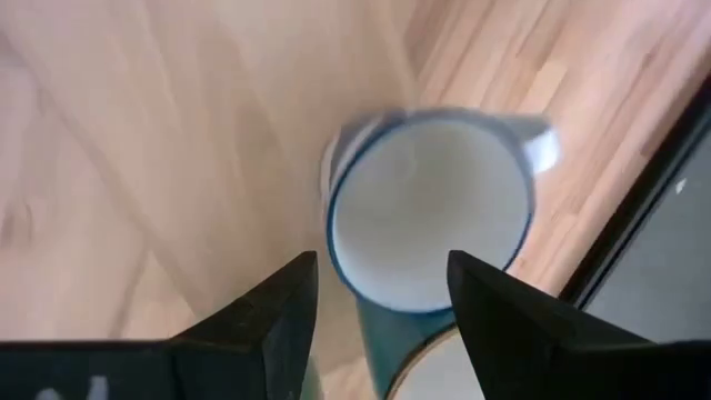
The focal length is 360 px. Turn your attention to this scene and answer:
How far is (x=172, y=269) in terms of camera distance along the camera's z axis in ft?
0.802

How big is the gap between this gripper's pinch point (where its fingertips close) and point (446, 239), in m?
0.052

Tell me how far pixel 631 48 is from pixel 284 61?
29.5 cm

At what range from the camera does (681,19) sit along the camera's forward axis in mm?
303

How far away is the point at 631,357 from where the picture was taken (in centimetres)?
4.6

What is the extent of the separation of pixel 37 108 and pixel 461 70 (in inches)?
11.68

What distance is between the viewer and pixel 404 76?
229mm

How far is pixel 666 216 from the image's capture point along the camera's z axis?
366 mm

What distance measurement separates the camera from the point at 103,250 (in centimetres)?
27.0

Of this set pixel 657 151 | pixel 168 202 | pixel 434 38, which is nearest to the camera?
pixel 168 202

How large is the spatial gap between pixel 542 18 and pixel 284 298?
0.309m

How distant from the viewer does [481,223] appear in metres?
0.153

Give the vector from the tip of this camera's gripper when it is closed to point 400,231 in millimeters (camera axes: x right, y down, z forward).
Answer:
(9, -6, 37)

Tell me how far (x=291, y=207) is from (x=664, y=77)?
0.349 meters

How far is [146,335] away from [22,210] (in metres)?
0.131

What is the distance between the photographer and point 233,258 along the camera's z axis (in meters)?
0.250

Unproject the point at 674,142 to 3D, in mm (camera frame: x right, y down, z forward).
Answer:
(301, -55, 333)

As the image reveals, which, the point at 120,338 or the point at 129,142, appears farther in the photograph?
the point at 120,338

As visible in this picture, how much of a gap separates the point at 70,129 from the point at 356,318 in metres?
0.243

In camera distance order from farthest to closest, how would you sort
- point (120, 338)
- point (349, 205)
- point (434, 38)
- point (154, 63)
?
1. point (120, 338)
2. point (434, 38)
3. point (154, 63)
4. point (349, 205)

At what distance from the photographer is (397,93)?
0.232 m

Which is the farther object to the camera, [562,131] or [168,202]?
[562,131]

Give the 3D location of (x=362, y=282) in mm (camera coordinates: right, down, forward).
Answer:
(4, 34, 151)

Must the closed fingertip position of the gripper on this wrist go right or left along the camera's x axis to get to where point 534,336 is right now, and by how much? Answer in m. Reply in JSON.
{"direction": "right", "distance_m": 0.023}

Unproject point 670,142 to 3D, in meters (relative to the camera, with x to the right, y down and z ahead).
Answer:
(0.300, -0.056, 0.336)

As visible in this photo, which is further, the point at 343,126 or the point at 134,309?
the point at 134,309

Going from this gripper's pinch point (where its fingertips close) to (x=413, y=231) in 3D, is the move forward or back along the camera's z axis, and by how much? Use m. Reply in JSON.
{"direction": "forward", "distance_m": 0.039}
